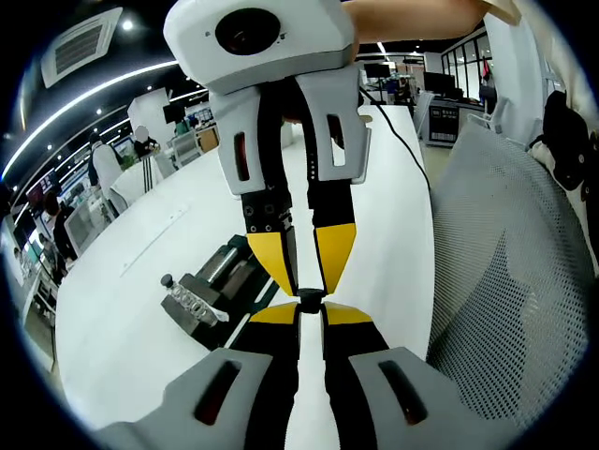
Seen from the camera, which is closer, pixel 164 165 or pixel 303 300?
pixel 303 300

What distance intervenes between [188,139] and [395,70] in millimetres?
5099

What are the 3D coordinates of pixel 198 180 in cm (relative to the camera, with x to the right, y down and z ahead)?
(-41.7, -14.9, 68.2)

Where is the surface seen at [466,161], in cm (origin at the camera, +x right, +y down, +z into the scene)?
(24.6, -8.8, 22.2)

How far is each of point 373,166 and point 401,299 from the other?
1.206 feet

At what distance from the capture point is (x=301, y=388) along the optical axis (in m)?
0.134

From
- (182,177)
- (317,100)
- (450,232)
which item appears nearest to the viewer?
(317,100)

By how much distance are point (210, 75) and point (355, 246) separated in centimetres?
25.9

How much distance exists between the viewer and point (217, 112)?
96 millimetres

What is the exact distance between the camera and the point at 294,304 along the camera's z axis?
0.355ft

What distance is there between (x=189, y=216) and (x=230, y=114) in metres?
0.452

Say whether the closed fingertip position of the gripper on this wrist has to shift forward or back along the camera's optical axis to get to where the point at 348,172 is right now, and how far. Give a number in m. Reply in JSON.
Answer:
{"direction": "back", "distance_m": 0.021}

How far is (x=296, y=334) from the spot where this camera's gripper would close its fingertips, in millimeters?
39

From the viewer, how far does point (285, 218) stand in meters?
0.114

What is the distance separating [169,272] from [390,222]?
40.0 centimetres

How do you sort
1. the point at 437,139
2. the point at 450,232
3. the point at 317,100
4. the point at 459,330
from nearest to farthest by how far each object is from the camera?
the point at 317,100 → the point at 459,330 → the point at 450,232 → the point at 437,139

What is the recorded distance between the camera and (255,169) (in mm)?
103

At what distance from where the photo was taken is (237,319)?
205mm

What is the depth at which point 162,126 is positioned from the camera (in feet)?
10.515

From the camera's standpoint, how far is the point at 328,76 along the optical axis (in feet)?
0.267

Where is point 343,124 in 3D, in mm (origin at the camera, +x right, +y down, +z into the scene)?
(18, -47, 89)

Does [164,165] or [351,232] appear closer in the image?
[351,232]

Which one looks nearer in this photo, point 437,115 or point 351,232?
point 351,232

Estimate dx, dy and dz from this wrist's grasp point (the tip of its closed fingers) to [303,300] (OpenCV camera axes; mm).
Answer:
(-5, -8, 1)

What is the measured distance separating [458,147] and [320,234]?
1.068 ft

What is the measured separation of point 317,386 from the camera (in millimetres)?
134

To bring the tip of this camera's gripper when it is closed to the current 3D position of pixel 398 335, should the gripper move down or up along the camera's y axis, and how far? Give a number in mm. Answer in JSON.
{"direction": "down", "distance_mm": 58}
